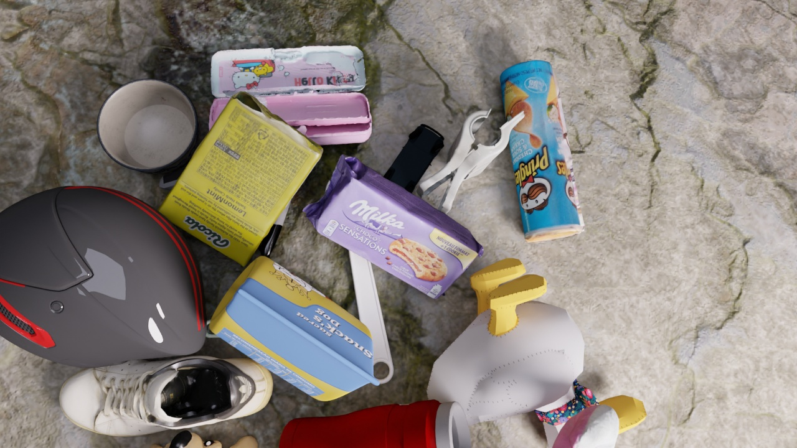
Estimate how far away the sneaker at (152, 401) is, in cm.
63.1
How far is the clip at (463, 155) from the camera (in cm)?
70.9
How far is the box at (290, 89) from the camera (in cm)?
74.1
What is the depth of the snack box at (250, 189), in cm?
66.6
